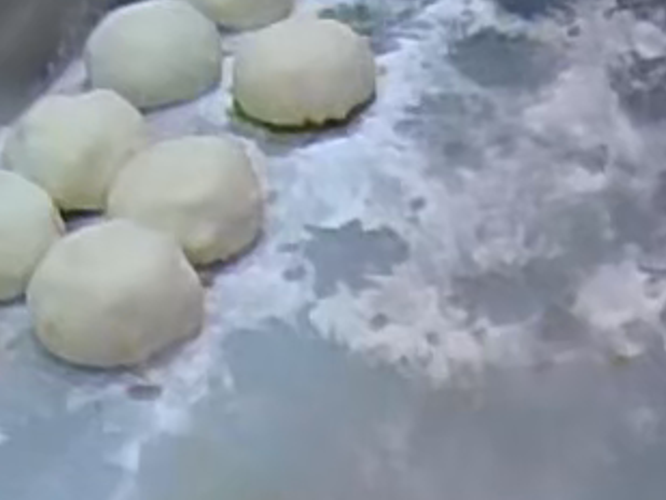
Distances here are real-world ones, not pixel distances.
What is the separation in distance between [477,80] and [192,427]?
27.7cm

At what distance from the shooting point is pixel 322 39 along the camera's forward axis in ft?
2.520

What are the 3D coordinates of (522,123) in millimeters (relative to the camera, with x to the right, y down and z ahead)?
(97, -65, 745)

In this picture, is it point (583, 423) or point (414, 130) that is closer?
point (583, 423)

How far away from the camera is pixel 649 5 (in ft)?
2.702

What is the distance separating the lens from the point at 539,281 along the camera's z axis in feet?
2.152

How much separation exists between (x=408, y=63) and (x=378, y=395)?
24.4 centimetres

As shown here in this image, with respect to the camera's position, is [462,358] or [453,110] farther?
[453,110]

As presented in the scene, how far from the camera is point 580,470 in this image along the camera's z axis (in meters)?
0.573

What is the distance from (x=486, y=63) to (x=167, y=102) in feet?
0.577

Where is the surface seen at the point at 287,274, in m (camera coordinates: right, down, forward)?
(-0.021, 0.011, 0.670)

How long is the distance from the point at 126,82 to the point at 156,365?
8.21 inches

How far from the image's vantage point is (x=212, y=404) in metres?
0.609

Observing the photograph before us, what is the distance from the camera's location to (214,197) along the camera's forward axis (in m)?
0.674

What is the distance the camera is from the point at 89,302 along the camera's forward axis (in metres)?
0.615

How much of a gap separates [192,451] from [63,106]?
206mm

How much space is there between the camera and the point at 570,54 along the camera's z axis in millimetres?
798

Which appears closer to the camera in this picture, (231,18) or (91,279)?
(91,279)

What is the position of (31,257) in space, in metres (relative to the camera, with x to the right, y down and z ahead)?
(-0.139, 0.003, 0.663)

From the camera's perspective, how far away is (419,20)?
0.832m

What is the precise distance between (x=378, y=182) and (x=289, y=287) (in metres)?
0.085
